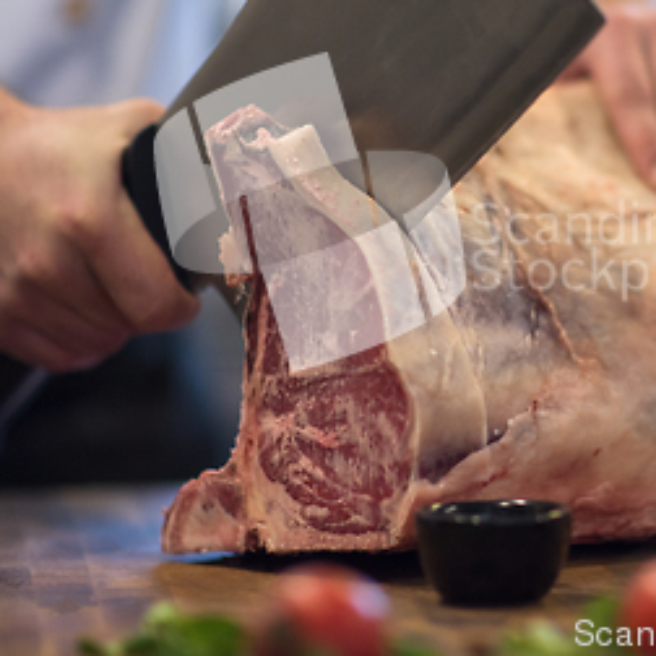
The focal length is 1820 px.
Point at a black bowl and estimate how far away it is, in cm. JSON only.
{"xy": [493, 550], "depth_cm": 85.9}
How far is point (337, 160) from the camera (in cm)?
95.5
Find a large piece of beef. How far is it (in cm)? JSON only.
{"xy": [626, 342], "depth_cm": 101.0}
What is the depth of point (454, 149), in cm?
92.4
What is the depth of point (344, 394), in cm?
95.3
